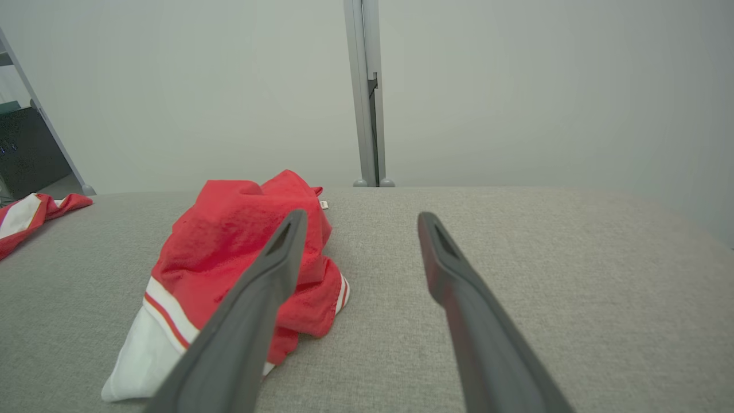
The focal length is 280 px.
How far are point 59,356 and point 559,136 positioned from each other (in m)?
0.814

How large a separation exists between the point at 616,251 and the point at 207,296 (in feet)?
1.145

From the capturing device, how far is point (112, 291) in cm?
26.6

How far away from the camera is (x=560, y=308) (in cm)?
21.0

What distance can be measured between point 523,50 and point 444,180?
12.16 inches

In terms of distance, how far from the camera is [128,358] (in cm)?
17.6

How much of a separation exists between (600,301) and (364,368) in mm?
189

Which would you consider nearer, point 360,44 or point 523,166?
point 360,44

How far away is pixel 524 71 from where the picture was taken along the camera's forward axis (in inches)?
21.57

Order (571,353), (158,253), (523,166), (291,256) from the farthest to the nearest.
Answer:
(523,166)
(158,253)
(571,353)
(291,256)

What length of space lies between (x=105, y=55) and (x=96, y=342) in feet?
2.602

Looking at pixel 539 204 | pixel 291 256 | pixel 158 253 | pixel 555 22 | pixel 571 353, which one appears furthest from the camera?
pixel 555 22

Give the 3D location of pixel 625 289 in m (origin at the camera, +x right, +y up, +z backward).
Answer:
(0.212, -0.070, -0.219)

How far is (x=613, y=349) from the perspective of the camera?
17.8 cm

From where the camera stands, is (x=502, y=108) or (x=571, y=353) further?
(x=502, y=108)

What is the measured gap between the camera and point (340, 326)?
21.2cm

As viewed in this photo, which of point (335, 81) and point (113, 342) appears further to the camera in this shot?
point (335, 81)

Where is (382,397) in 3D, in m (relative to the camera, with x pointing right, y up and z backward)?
(0.011, -0.118, -0.169)

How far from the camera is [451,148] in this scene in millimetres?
650

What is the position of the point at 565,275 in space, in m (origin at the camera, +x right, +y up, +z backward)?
(0.174, -0.062, -0.237)

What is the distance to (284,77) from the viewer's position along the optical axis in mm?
631

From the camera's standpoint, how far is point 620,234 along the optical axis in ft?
0.923

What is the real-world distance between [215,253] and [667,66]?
0.796m
